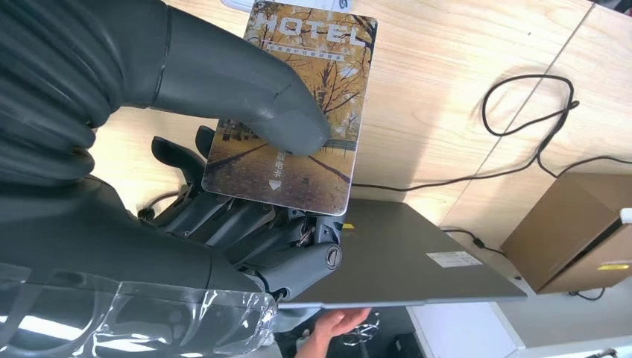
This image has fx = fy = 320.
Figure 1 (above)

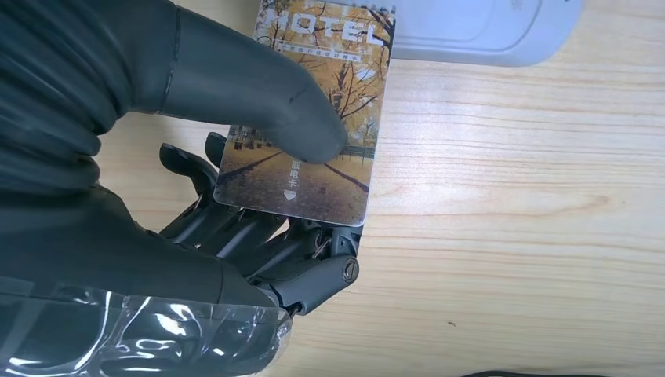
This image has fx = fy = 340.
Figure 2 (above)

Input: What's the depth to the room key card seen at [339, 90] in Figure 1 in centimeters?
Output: Around 13 cm.
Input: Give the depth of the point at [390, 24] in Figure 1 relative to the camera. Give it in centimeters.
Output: Around 37 cm.
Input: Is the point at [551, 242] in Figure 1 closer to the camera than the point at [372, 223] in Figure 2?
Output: No.
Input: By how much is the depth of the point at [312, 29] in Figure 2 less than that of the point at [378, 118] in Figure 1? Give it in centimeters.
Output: 32 cm.
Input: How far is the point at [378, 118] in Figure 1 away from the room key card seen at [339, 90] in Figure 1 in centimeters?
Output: Around 34 cm.
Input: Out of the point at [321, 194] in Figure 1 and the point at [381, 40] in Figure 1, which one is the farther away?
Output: The point at [381, 40] in Figure 1.
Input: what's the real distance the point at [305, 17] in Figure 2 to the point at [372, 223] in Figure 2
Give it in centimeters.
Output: Around 15 cm.
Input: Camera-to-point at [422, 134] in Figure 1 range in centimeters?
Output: Around 49 cm.
